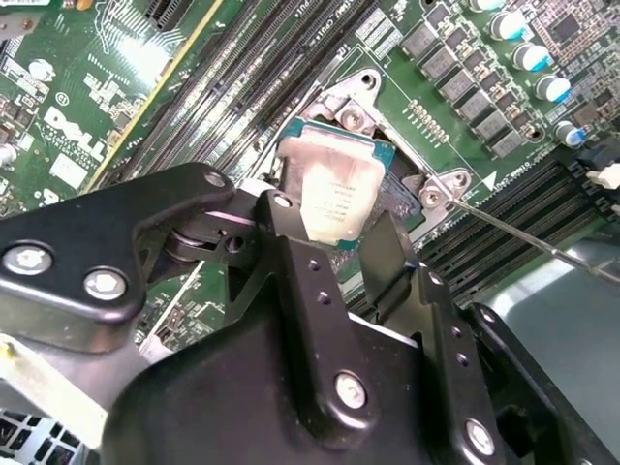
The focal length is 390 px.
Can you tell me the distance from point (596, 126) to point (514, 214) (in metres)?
0.043

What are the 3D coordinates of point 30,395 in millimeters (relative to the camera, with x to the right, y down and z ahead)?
(-44, 26, 61)

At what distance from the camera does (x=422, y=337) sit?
0.310 feet

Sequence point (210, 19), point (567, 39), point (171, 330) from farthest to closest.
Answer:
point (171, 330) > point (567, 39) > point (210, 19)

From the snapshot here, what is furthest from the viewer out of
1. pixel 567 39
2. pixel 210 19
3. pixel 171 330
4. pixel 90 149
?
pixel 171 330

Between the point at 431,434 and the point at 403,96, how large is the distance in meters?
0.115

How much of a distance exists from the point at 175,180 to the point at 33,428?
0.206m

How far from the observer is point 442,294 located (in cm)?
10.9

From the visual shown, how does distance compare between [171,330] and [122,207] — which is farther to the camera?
[171,330]

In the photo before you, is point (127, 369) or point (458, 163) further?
point (458, 163)

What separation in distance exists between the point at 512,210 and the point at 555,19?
0.072m

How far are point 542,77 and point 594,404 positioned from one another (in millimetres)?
117

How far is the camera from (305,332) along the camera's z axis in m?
0.069

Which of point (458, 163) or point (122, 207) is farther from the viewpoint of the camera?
point (458, 163)

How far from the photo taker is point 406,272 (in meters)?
0.119

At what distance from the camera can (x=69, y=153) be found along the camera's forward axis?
16.3cm

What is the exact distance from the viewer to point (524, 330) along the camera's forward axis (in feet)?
0.561

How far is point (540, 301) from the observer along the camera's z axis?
0.575 feet

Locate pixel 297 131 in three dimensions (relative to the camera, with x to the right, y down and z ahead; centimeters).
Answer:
(-0.4, -3.7, 14.5)

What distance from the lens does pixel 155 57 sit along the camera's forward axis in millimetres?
142

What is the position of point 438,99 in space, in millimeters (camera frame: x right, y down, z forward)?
(49, -49, 143)

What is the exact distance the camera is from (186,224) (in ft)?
0.327

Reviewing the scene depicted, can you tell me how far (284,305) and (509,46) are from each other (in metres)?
0.122
